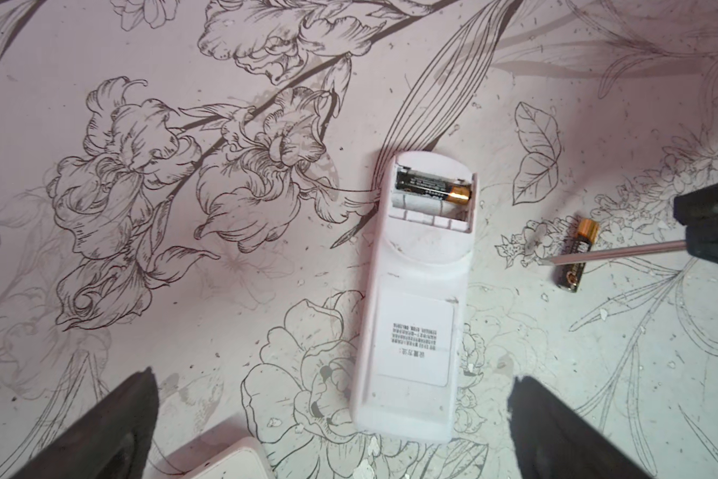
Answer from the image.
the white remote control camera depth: 20.3 centimeters.
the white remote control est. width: 5.5 centimeters.
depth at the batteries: 21.9 centimeters.
